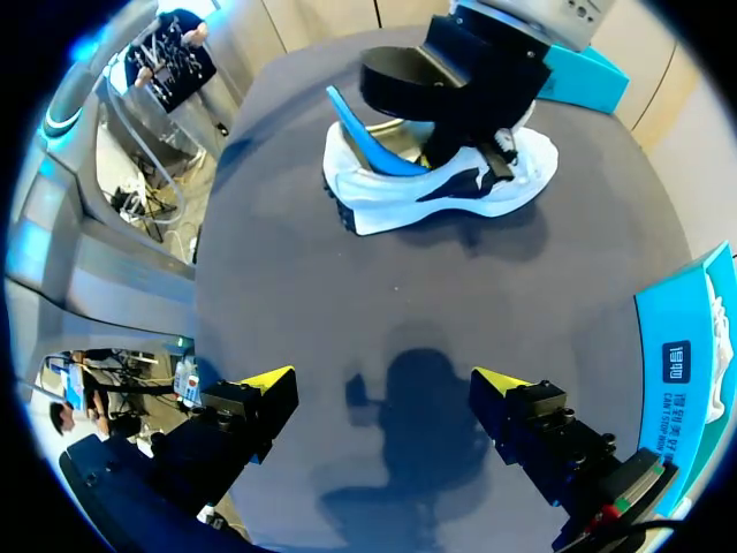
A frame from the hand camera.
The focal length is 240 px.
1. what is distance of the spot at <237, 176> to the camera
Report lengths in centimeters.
34.2
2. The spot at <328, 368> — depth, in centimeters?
24.3
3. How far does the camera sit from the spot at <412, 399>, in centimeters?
22.4
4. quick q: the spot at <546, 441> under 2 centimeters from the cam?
Nope
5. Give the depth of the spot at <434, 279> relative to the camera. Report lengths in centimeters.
25.1
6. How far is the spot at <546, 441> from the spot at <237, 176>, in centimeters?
48.5
